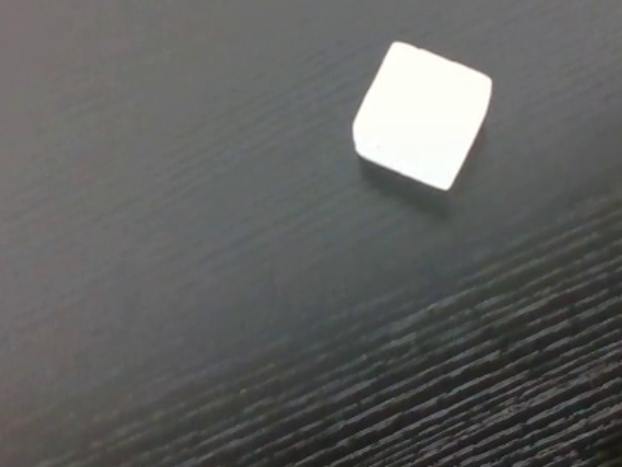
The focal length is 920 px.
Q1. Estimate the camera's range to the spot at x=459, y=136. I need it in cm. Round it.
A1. Relative to the camera, the spot at x=459, y=136 sits at a depth of 31 cm.

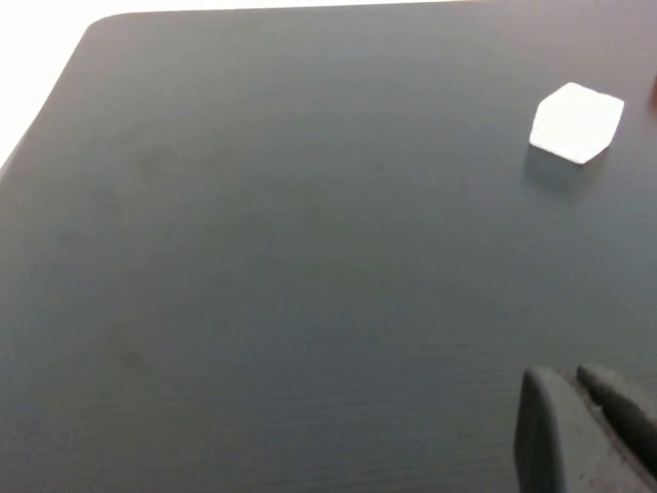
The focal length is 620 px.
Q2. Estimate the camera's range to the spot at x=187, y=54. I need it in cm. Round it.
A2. Relative to the camera, the spot at x=187, y=54 sits at a depth of 48 cm.

